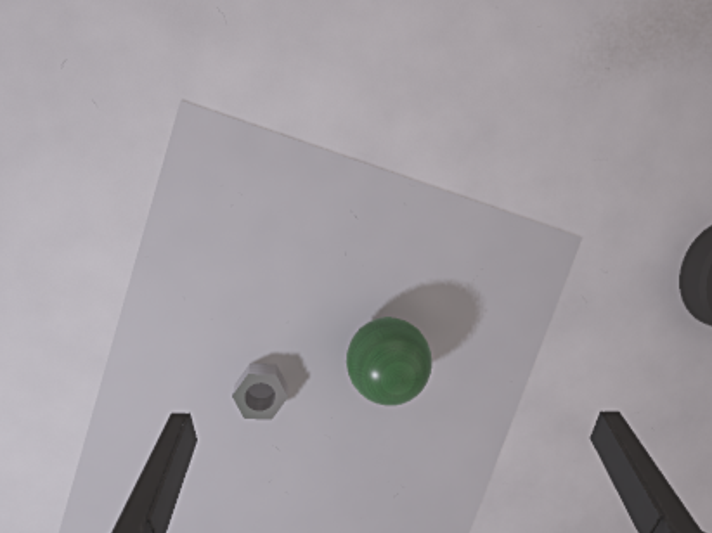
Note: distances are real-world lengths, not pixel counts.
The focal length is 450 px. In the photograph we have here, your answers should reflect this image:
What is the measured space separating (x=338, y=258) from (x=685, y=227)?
0.271m

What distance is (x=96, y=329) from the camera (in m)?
0.302

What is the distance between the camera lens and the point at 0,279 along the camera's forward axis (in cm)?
28.6

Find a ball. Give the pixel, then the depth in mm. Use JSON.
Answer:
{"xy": [388, 360], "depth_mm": 278}

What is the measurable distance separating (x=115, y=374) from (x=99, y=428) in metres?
0.040

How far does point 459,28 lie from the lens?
0.960ft

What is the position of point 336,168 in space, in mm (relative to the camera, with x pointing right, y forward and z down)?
(-14, 301, -67)

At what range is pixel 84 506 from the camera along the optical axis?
327mm

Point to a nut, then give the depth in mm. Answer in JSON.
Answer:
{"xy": [260, 404], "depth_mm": 321}

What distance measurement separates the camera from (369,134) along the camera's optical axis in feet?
0.983

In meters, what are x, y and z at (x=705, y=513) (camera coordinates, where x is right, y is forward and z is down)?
(0.307, 0.416, 0.215)

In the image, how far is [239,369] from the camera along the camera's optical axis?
1.056 feet

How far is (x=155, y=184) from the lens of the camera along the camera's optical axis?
28.7 centimetres

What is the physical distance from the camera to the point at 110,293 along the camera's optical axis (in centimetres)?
29.8

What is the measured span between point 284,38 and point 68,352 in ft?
0.814
